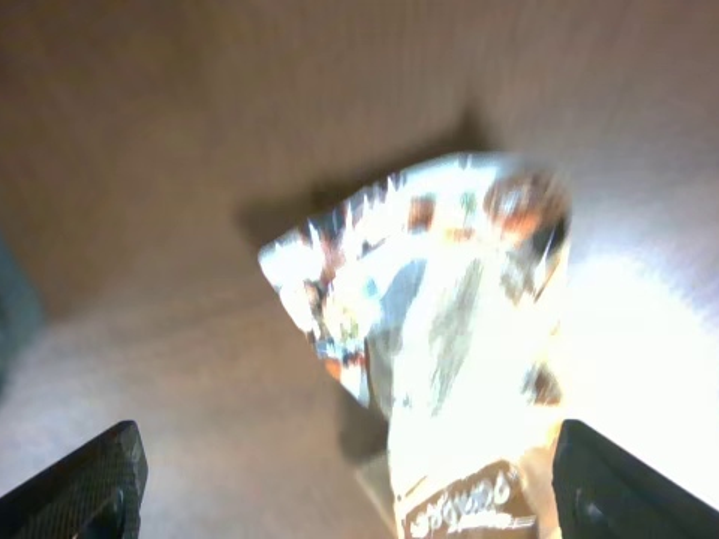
is the spot at x=623, y=297 further away than 10 cm from cam
yep
In three-dimensional space, how far apart are the spot at x=447, y=357 and the spot at x=315, y=369? Report lengths in cm.
7.6 cm
I need to know which is nearer the camera, the spot at x=596, y=511 or the spot at x=578, y=51.
the spot at x=596, y=511
The spot at x=534, y=102 is how far from the camera? Report lengths in cm.
21.3 cm
What's the distance from my viewpoint to the spot at x=358, y=310? Report lengths in cm.
23.7 cm
How much distance separates the camera from the spot at x=447, y=357? Report lengths in cm.
23.2 cm
